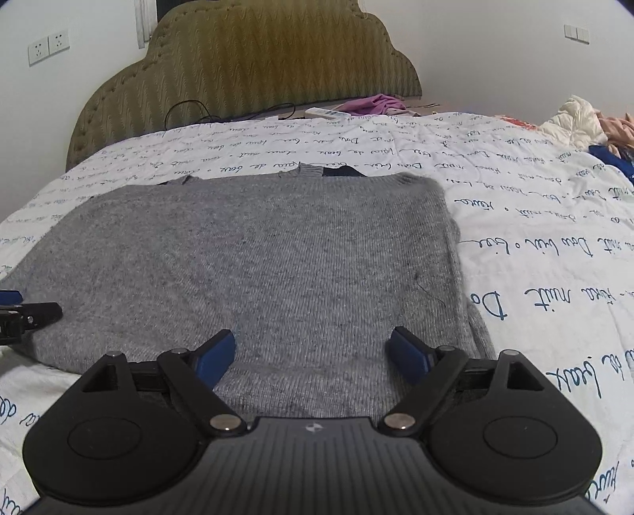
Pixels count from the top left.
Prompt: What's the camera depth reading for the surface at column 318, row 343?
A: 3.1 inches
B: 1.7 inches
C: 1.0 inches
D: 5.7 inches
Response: D

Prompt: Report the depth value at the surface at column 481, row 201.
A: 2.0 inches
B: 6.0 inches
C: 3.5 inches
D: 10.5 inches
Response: D

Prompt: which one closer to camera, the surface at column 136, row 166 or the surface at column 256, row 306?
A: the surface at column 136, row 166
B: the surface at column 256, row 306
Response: B

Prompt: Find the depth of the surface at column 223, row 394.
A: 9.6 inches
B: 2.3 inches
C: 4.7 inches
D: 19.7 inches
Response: C

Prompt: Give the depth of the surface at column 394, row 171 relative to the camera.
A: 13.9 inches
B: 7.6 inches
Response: A

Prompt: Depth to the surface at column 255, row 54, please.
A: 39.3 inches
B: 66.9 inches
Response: A

